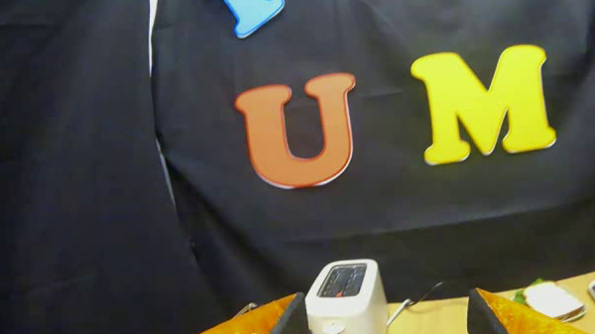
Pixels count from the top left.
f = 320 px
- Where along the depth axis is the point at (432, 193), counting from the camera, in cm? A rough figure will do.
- 66 cm
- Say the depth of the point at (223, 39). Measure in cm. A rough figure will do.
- 80 cm
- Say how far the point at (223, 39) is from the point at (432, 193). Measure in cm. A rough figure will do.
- 71 cm
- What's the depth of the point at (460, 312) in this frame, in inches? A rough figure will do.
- 21 in
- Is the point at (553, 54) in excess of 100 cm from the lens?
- No
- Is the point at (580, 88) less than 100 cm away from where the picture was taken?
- Yes
